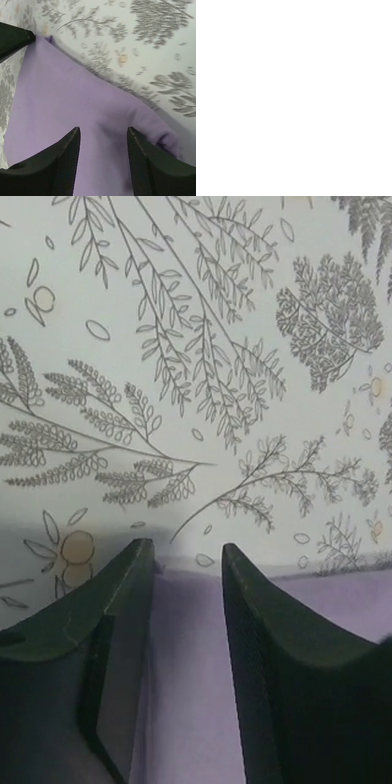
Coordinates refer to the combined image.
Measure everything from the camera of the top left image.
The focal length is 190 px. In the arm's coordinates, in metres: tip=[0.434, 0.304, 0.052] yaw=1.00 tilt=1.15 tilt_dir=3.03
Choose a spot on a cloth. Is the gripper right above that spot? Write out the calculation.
Cloth: at (62, 95)
Where the gripper would land: (123, 130)
Offset right in the picture ≈ -0.089 m
Offset up in the picture ≈ 0.039 m
Picture right, in the arm's axes = (cos(yaw), sin(yaw)) = (cos(1.00), sin(1.00)) = (0.540, 0.841)
Picture up, in the arm's axes = (-sin(yaw), cos(yaw)) = (-0.841, 0.540)
Move = offset right · picture right + offset up · picture up = -0.089 · (0.540, 0.841) + 0.039 · (-0.841, 0.540) = (-0.081, -0.054) m
Target = tip + move = (0.434, 0.304) + (-0.081, -0.054) = (0.353, 0.250) m
Distance to move = √((-0.081)² + (-0.054)²) = 0.097 m
Lined up (within 0.02 m)? 0.097 ≥ 0.02, so no
